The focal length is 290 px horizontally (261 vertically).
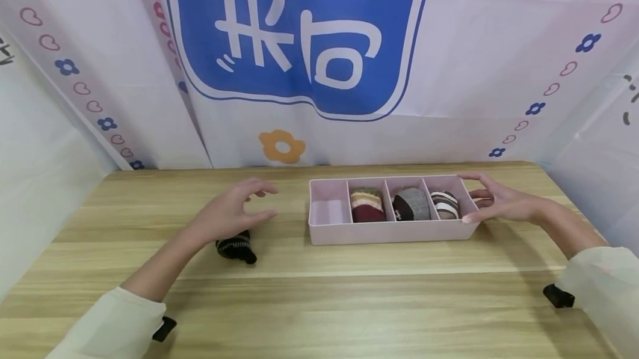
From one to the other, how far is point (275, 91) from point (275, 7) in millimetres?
150

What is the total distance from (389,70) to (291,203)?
1.082 feet

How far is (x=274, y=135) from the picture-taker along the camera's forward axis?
620 millimetres

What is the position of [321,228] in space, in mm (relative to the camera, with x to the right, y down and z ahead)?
(3, 90, 485)

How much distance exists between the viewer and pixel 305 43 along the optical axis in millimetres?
432

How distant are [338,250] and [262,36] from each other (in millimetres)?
414

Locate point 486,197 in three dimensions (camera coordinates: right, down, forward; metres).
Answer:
(0.315, 0.037, 0.536)

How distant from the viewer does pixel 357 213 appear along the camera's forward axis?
521 mm

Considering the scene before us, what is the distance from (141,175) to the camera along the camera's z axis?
674 mm

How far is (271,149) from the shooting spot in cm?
64.9

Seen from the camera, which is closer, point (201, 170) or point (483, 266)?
point (483, 266)

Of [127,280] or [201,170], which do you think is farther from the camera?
[201,170]

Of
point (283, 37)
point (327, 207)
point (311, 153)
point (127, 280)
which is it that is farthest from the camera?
point (311, 153)

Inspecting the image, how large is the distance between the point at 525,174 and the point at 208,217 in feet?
2.087

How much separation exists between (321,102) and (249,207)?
26.3cm

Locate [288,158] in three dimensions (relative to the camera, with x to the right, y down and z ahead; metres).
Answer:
(-0.070, -0.054, 0.659)

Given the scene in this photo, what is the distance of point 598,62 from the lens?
1.549 ft

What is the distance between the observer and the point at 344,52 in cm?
44.5

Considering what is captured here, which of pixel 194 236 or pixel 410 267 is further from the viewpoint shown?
pixel 410 267

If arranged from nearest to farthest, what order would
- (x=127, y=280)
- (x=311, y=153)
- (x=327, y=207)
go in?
(x=127, y=280)
(x=327, y=207)
(x=311, y=153)

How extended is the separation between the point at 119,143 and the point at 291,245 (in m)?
0.490

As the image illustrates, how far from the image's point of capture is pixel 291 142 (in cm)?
62.9

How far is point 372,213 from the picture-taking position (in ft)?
1.722
